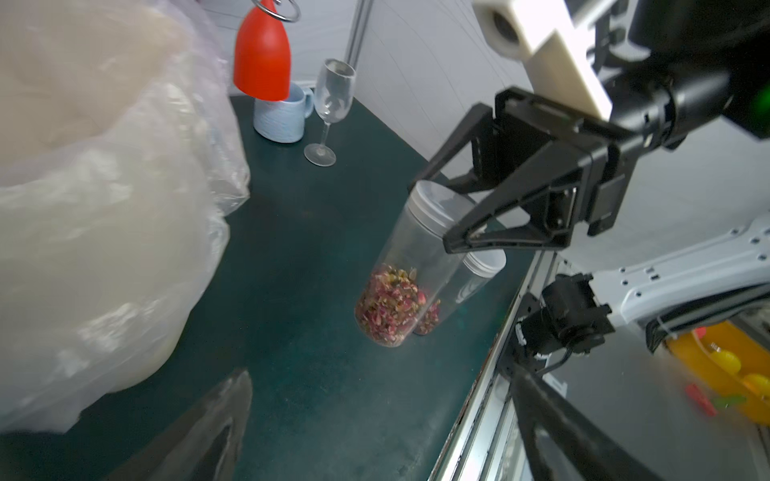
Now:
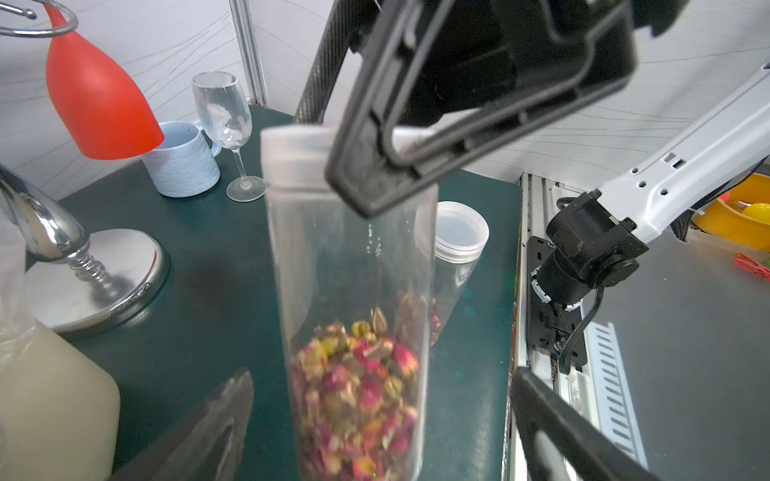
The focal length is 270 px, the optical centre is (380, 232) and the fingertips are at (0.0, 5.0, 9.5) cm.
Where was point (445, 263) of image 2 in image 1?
[464, 272]
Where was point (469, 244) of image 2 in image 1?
[489, 264]
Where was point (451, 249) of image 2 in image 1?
[476, 261]
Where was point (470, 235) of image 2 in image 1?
[491, 259]
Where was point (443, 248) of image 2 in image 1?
[470, 258]
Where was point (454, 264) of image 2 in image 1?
[472, 274]
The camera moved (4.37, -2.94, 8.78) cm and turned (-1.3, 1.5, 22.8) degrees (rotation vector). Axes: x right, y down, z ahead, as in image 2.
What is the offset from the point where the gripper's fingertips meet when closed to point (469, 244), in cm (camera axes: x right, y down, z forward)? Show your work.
Same point in image 1: (489, 264)
Lens distortion: small
Corrected for the turn = (489, 264) rotated by (1.3, -1.5, -22.8) degrees = (484, 215)
Shift in y = 215 - 244 = -29 px
Pixels from centre = 215 - 232 = -17 px
Depth = (focal length × move down - pixels from centre × move ahead) / shift = (270 × (-2.94) - (-17) × 8.78) / (-29) = (-793.8 - (-149.26)) / (-29) = -644.54 / (-29) = 22.2 cm
Right of the camera = (x - centre x) × depth / focal length = (469 - 380) × 22.2 / 270 = 7.3 cm
Down from the camera = (y - centre y) × depth / focal length = (244 - 232) × 22.2 / 270 = 1.0 cm
From the fingertips = (right, down, depth) - fingertips = (7.3, 1.0, 22.2) - (0.0, 5.0, 9.5) = (7.3, -4.0, 12.7) cm
Between the fingers? no
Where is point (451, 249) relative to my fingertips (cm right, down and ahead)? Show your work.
Same point in image 1: (476, 261)
Lens distortion: small
Corrected for the turn = (476, 261) rotated by (1.3, -1.5, -22.8) degrees = (471, 217)
Shift in y = 217 - 249 = -32 px
Pixels from centre = 217 - 232 = -15 px
Depth = (focal length × move down - pixels from centre × move ahead) / shift = (270 × (-2.94) - (-15) × 8.78) / (-32) = (-793.8 - (-131.7)) / (-32) = -662.1 / (-32) = 20.7 cm
Right of the camera = (x - centre x) × depth / focal length = (451 - 380) × 20.7 / 270 = 5.4 cm
Down from the camera = (y - centre y) × depth / focal length = (249 - 232) × 20.7 / 270 = 1.3 cm
From the fingertips = (right, down, depth) - fingertips = (5.4, 1.3, 20.7) - (0.0, 5.0, 9.5) = (5.4, -3.7, 11.2) cm
Between the fingers? no
